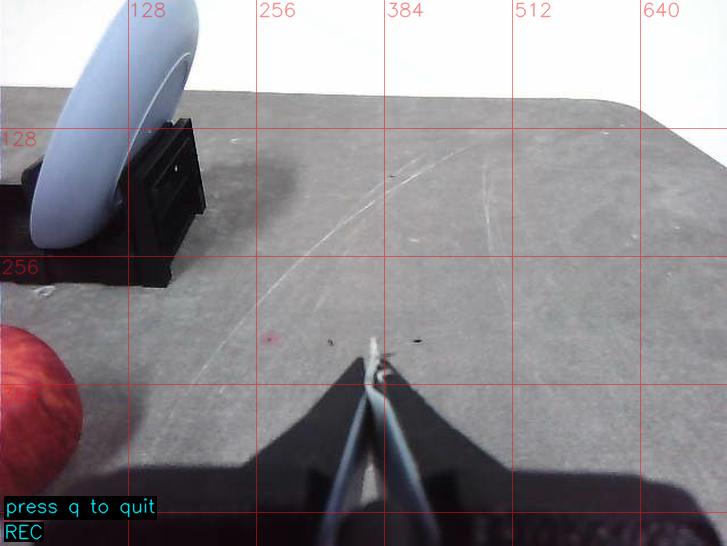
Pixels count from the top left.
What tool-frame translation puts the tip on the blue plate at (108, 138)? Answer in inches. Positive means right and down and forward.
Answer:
[-5.4, -1.6, 6.4]
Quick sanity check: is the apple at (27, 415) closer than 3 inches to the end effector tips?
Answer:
nope
